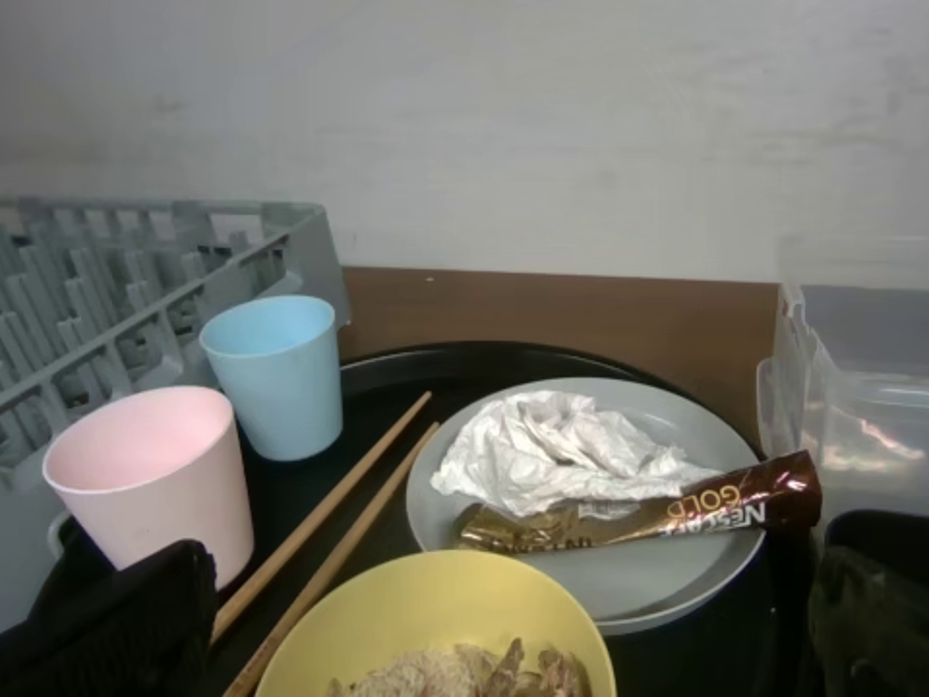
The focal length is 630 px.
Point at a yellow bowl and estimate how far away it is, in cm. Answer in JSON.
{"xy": [440, 599], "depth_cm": 25.5}
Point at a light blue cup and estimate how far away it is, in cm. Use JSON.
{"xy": [297, 428], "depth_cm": 36.6}
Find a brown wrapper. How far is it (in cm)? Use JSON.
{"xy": [767, 494], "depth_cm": 27.2}
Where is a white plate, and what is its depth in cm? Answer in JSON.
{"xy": [641, 581], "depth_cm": 29.4}
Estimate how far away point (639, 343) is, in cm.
50.4
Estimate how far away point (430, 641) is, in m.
0.256
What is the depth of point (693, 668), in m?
0.254
